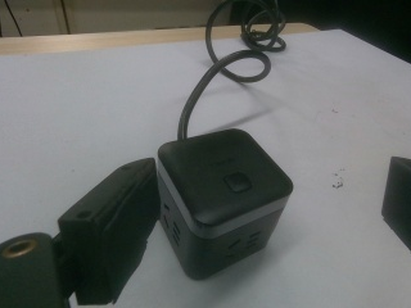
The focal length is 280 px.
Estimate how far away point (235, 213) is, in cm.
13.2
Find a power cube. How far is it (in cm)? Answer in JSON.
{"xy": [222, 199], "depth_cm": 13.4}
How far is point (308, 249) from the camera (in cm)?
19.2
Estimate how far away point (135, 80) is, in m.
0.303
